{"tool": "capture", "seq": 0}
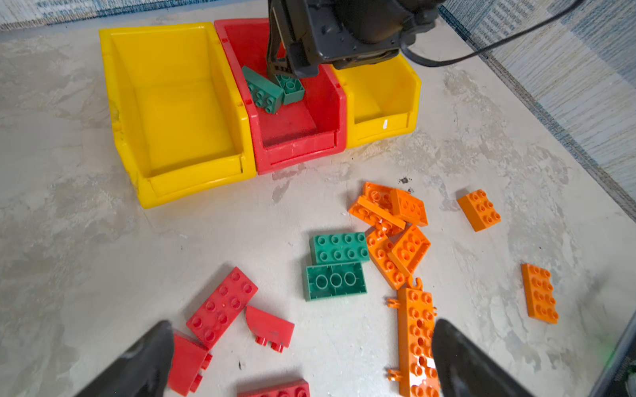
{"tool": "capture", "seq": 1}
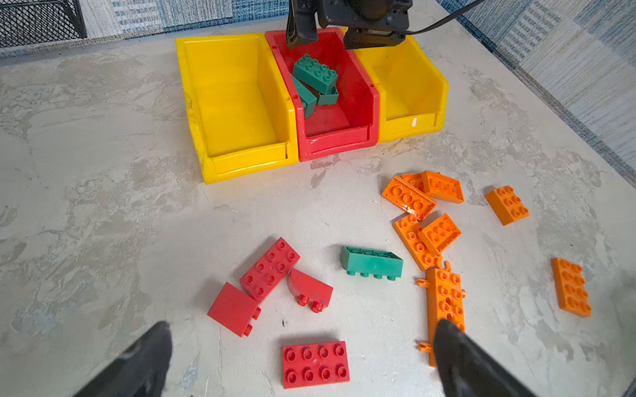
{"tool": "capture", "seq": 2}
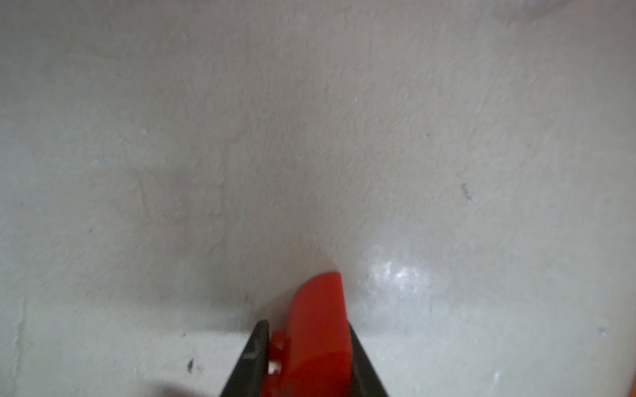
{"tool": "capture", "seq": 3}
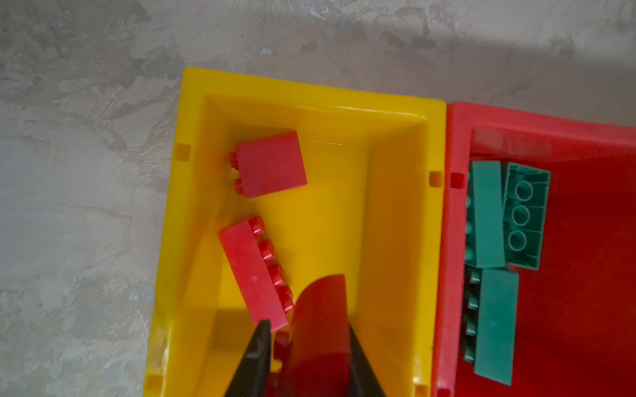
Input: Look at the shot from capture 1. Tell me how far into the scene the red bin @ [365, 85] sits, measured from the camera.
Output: 0.365 m
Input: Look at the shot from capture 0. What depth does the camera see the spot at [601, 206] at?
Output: 0.490 m
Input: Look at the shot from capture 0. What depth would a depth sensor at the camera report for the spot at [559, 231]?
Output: 0.440 m
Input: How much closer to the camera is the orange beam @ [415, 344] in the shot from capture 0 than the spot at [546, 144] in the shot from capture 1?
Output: 0.218 m
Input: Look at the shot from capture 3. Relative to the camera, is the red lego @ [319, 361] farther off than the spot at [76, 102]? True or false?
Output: false
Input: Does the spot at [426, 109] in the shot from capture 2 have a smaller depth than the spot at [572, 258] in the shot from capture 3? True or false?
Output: true
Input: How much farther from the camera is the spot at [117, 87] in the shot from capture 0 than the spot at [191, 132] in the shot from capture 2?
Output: 0.159 m
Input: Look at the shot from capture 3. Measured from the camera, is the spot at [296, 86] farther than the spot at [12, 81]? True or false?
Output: false
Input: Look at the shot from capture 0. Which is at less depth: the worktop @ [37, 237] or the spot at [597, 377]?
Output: the worktop @ [37, 237]
